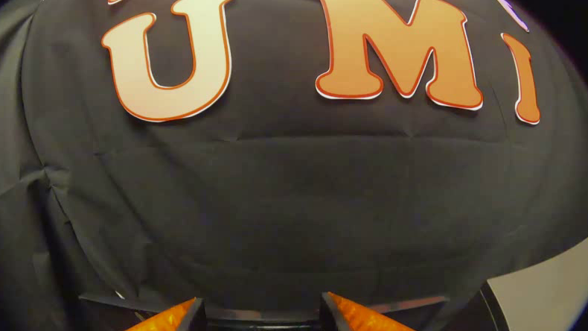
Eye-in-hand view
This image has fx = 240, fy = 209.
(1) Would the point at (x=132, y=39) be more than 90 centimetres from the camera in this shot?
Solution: no
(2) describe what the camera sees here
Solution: A wrinkled black cloth or sheet with large orange and cream letters across the top, and two orange-tipped gripper fingers at the bottom edge.
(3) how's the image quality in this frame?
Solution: Soft, with wide-angle distortion
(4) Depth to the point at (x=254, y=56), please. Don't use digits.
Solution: thirty-eight centimetres
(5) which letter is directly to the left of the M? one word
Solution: U
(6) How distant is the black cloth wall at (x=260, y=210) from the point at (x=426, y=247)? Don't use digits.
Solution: forty-two centimetres
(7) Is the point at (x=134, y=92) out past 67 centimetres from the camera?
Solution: no
